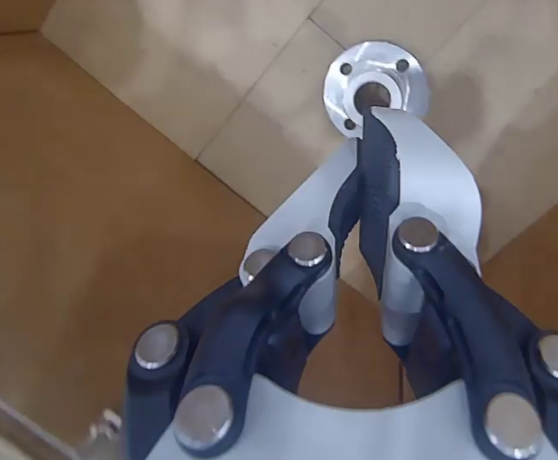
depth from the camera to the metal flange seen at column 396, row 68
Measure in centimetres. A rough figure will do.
Approx. 19 centimetres.

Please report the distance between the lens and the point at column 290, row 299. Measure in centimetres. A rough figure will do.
Approx. 9 centimetres.

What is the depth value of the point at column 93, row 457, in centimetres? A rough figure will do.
Approx. 14 centimetres.

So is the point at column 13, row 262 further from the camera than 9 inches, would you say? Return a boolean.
False

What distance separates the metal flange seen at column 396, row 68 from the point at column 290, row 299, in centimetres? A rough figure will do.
Approx. 15 centimetres.

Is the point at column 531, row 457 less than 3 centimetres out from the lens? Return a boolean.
False

